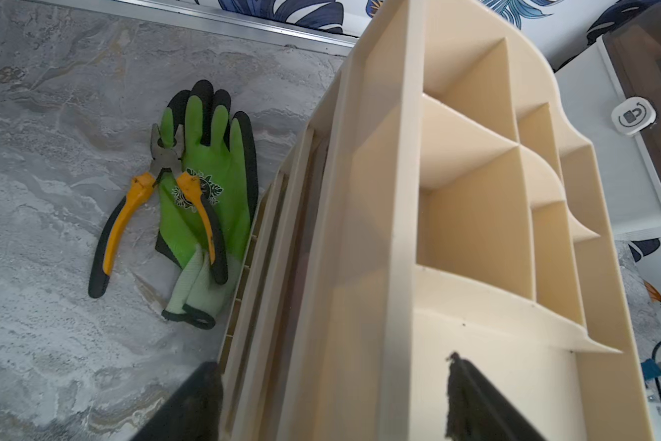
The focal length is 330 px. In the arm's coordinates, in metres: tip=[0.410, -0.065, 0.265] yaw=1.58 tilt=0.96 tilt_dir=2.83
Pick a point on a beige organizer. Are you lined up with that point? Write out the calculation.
Beige organizer: at (419, 132)
Where the gripper would land, going straight down: (338, 380)
Error right in the picture ≈ 0.016 m
Error up in the picture ≈ 0.067 m
Picture right, in the arm's axes = (cos(yaw), sin(yaw)) = (cos(1.58), sin(1.58)) = (-0.009, 1.000)
Picture up, in the arm's axes = (-sin(yaw), cos(yaw)) = (-1.000, -0.009)
Move = error right × picture right + error up × picture up = 0.016 × (-0.009, 1.000) + 0.067 × (-1.000, -0.009) = (-0.067, 0.015) m
Target = tip + move = (0.410, -0.065) + (-0.067, 0.015) = (0.343, -0.050) m
Distance to move = √((-0.067)² + 0.015²) = 0.069 m
Lined up (within 0.02 m)? 0.069 ≥ 0.02, so no
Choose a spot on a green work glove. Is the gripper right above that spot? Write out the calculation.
Green work glove: at (221, 149)
Where the gripper would land, going straight down: (338, 380)
Error right in the picture ≈ -0.031 m
Error up in the picture ≈ 0.192 m
Picture right, in the arm's axes = (cos(yaw), sin(yaw)) = (cos(1.58), sin(1.58)) = (-0.009, 1.000)
Picture up, in the arm's axes = (-sin(yaw), cos(yaw)) = (-1.000, -0.009)
Move = error right × picture right + error up × picture up = -0.031 × (-0.009, 1.000) + 0.192 × (-1.000, -0.009) = (-0.192, -0.033) m
Target = tip + move = (0.410, -0.065) + (-0.192, -0.033) = (0.218, -0.098) m
Distance to move = √((-0.192)² + (-0.033)²) = 0.195 m
Lined up (within 0.02 m)? 0.195 ≥ 0.02, so no
